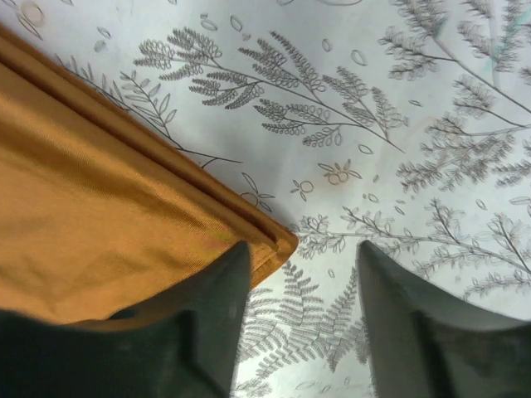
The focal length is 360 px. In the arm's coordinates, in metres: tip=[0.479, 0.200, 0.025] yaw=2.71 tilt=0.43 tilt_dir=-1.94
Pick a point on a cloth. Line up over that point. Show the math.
Cloth: at (93, 217)
Where the gripper would land: (305, 220)
Gap right in the picture ≈ -0.097 m
Gap up in the picture ≈ 0.005 m
Picture right, in the arm's axes = (cos(yaw), sin(yaw)) = (cos(2.71), sin(2.71)) = (-0.908, 0.418)
Picture up, in the arm's axes = (-sin(yaw), cos(yaw)) = (-0.418, -0.908)
Move = gap right * picture right + gap up * picture up = -0.097 * (-0.908, 0.418) + 0.005 * (-0.418, -0.908) = (0.086, -0.045) m
Goal = tip + move = (0.479, 0.200) + (0.086, -0.045) = (0.565, 0.155) m
Distance to move = sqrt(0.086^2 + (-0.045)^2) = 0.097 m
Lined up before the move (within 0.02 m)? 0.097 >= 0.02, so no
